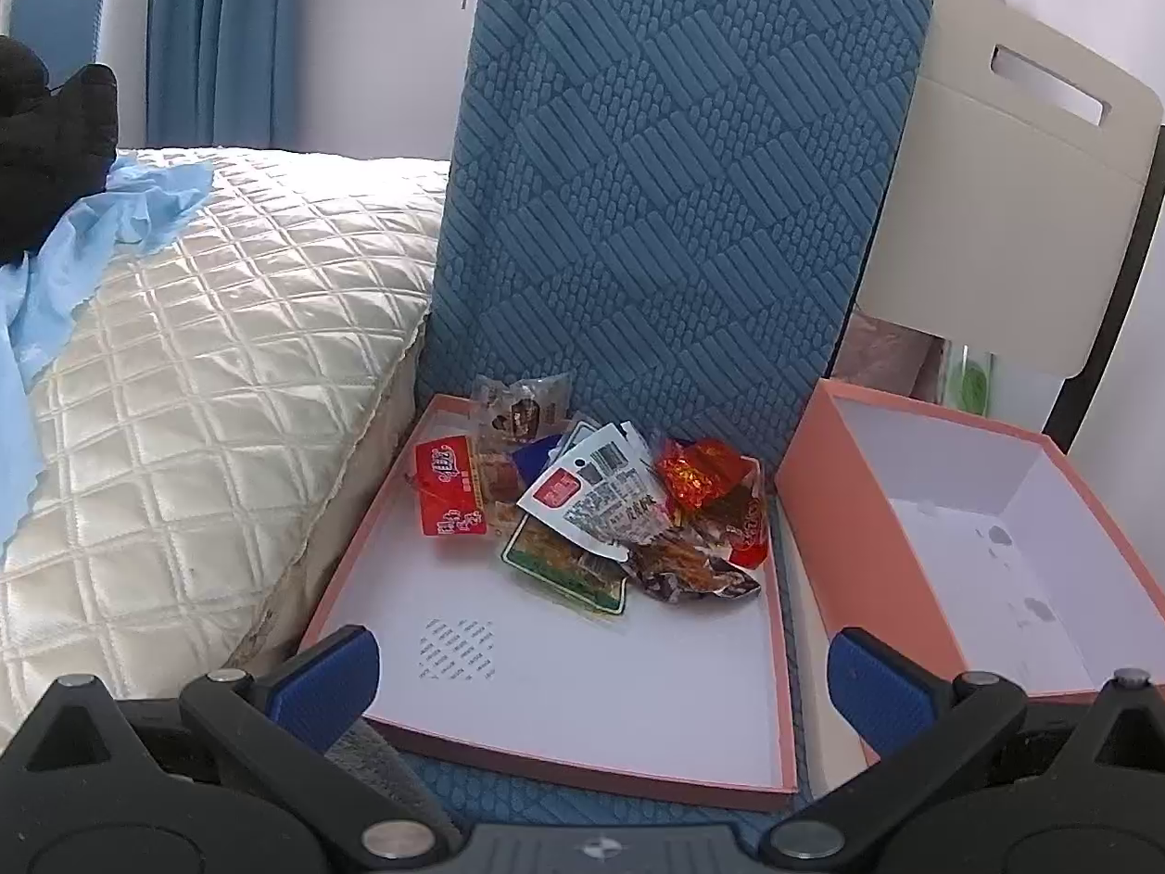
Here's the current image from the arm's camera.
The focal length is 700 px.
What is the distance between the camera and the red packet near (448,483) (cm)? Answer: 55.9 cm.
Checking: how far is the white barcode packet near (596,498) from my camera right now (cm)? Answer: Its depth is about 55.1 cm.
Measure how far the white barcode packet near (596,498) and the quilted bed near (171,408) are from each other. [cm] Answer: Around 32.6 cm, point to point.
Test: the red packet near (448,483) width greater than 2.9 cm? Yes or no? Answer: Yes.
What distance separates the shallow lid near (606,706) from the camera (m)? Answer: Its depth is about 0.461 m.
